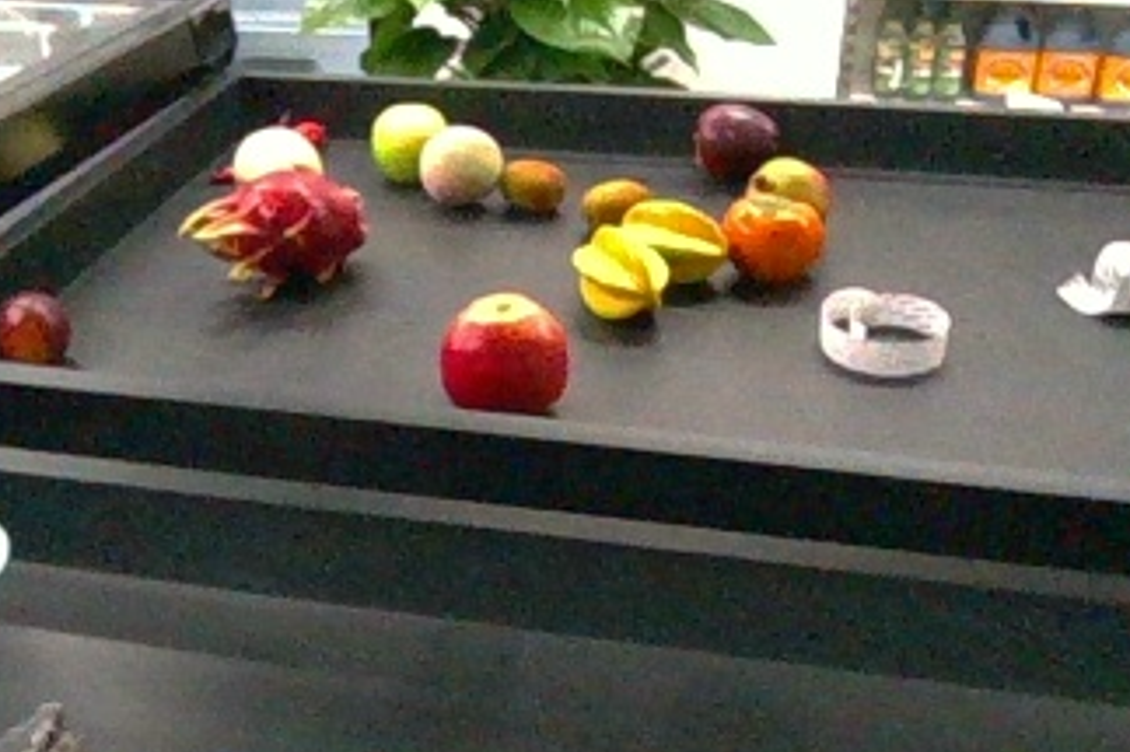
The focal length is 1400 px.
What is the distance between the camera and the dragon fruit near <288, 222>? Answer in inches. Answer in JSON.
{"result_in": 46.6}
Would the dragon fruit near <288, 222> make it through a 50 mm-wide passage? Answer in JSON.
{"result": false}
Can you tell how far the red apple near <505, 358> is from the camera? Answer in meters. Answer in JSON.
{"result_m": 0.994}
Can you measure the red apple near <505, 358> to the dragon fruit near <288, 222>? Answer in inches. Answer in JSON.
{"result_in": 11.6}
